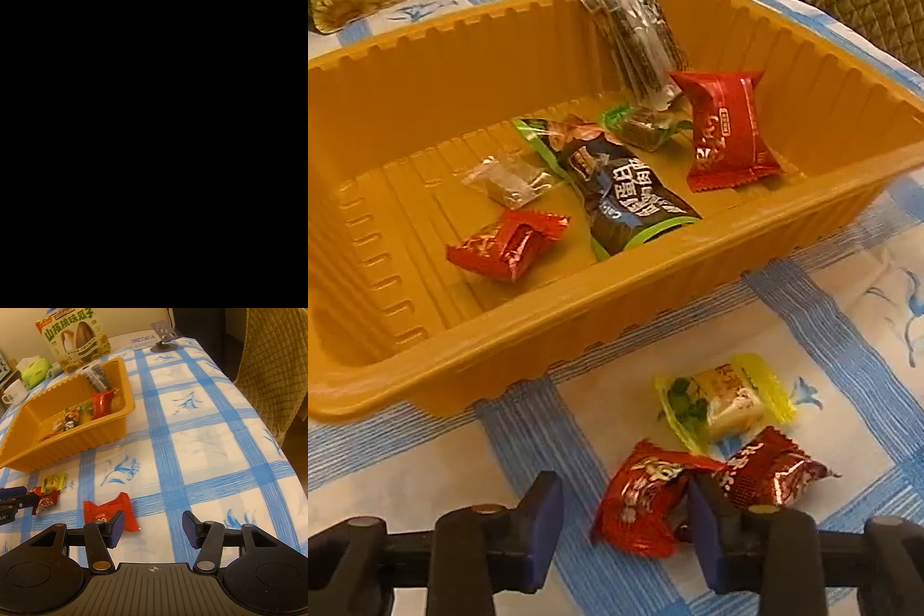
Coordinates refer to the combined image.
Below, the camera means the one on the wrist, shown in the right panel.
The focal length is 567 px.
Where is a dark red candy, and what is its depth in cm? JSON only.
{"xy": [643, 508], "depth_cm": 16.0}
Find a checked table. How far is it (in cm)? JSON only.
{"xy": [908, 337], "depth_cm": 22.2}
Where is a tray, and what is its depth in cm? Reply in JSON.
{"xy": [354, 390], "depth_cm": 11.8}
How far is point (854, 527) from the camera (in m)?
0.17
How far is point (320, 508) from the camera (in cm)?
16.7
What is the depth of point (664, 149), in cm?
28.4
